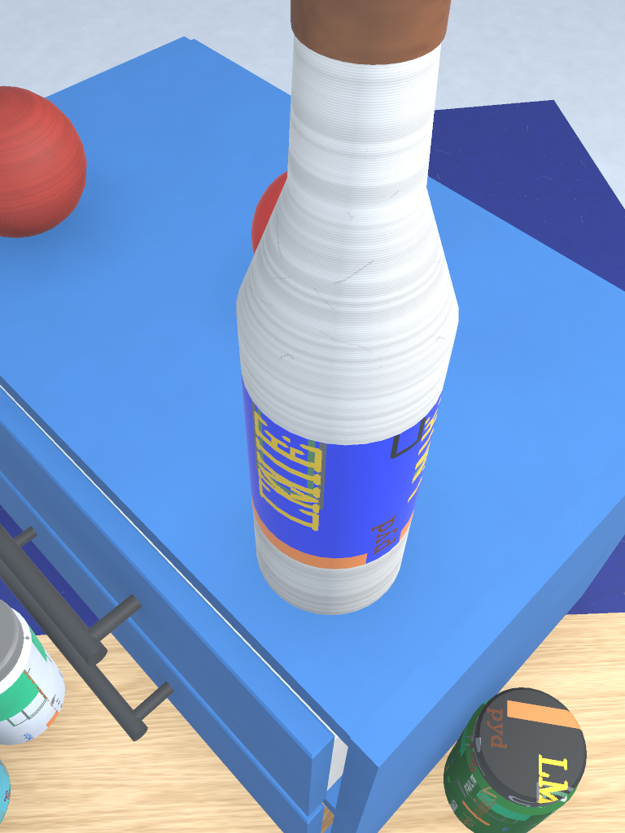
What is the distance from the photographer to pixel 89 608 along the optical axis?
568mm

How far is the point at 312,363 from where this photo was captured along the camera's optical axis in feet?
0.630

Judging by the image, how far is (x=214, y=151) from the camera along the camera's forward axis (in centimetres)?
48.4

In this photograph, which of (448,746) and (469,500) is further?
(448,746)

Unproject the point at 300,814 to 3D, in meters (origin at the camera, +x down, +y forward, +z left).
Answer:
(0.198, 0.392, 0.006)

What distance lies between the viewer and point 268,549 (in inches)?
11.27

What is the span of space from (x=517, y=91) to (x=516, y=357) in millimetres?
2381

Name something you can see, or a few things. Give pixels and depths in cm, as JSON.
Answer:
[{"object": "bottle", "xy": [347, 307], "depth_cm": 18.2}]

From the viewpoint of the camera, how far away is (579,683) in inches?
22.02

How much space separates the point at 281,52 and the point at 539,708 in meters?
2.559

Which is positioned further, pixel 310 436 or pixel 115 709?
pixel 115 709

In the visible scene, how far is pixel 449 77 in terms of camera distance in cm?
252.2

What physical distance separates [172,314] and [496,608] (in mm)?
213

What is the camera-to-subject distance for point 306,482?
0.759ft

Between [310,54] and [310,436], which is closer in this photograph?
[310,54]

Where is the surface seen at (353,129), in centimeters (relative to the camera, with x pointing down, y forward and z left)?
(-5.6, 15.4, -0.8)

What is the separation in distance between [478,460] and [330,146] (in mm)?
217

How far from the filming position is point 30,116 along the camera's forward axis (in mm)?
386
